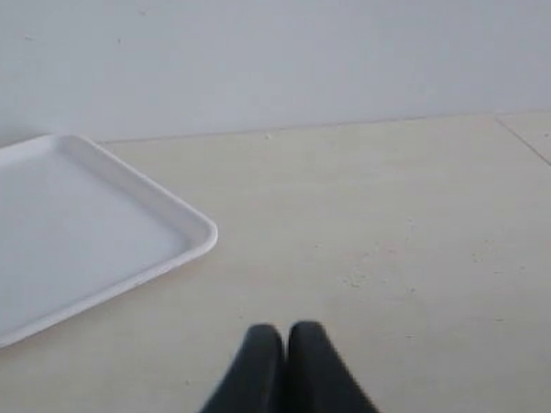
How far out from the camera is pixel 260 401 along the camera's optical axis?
0.301 feet

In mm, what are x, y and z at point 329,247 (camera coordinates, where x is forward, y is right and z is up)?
(517, 41, -31)

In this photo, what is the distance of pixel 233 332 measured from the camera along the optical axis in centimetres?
43.4

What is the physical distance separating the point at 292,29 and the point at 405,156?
16.2cm

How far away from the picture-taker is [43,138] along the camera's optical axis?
657 mm

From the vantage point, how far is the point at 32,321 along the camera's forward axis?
44.2 cm

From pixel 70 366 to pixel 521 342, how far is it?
0.890 ft

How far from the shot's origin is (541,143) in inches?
26.77

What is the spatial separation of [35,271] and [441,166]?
362mm

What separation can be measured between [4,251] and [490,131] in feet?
1.555

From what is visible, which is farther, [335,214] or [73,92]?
[73,92]

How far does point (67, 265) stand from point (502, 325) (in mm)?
300

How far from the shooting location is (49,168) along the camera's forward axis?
0.626 metres

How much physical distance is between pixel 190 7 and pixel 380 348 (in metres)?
0.363

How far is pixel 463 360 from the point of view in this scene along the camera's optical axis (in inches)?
16.20

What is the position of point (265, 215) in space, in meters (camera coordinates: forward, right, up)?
(0.557, -0.008, -0.007)

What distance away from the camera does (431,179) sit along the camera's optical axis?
24.09 inches

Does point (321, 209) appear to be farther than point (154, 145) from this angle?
No

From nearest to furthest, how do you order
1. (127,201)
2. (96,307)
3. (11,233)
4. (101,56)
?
1. (96,307)
2. (11,233)
3. (127,201)
4. (101,56)

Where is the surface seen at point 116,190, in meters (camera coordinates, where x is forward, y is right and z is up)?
(0.590, -0.136, 0.014)

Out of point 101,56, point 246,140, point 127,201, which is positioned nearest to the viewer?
point 127,201

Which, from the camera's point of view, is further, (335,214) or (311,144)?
(311,144)

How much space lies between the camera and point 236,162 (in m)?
0.642
